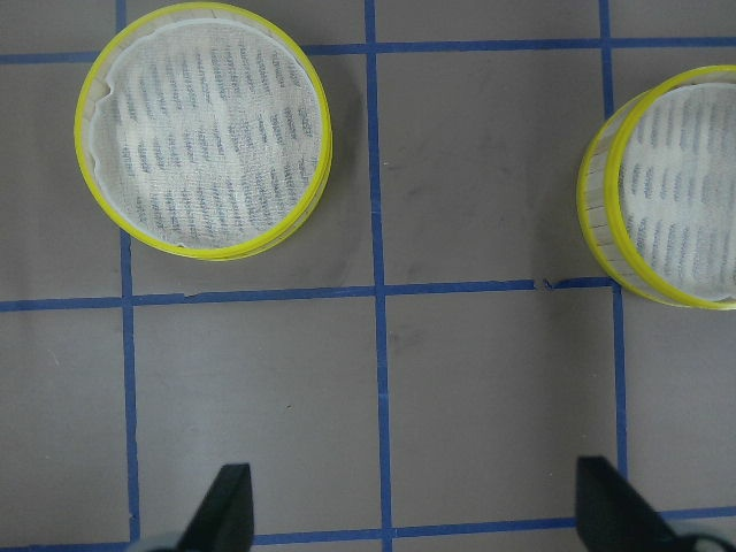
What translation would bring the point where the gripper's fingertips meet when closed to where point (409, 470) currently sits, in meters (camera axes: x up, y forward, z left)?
(-0.134, 0.361, -0.024)

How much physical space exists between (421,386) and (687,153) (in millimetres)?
339

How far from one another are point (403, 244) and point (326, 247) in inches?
2.96

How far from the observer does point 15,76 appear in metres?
0.504

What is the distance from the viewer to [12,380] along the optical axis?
0.506m

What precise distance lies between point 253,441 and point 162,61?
363 millimetres

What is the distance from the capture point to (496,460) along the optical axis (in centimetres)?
52.4

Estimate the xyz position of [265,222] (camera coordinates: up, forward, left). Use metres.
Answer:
(0.046, 0.486, 0.100)

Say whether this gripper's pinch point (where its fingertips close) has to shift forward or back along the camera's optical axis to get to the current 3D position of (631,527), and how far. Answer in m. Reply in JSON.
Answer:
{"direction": "back", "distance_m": 0.046}

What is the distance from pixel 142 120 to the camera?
0.479m

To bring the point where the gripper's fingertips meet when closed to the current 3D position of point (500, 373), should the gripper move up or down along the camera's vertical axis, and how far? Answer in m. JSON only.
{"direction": "down", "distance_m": 0.039}

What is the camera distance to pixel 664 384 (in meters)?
0.531

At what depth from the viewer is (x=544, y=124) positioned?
0.526 meters

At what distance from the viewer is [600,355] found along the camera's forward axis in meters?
0.528

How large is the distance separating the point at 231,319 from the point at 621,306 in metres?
0.385

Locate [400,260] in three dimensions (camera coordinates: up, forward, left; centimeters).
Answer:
(1.2, 52.0, -2.5)

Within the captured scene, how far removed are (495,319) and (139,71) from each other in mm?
401

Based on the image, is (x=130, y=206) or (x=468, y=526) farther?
(x=468, y=526)

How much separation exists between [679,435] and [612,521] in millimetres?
490

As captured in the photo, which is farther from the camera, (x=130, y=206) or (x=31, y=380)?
(x=31, y=380)

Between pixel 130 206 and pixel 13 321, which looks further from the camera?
pixel 13 321

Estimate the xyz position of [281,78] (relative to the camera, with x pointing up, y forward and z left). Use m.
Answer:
(0.177, 0.484, 0.085)

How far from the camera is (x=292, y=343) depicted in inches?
20.30

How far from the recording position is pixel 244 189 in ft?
1.600

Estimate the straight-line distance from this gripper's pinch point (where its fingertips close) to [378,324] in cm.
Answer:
36.0
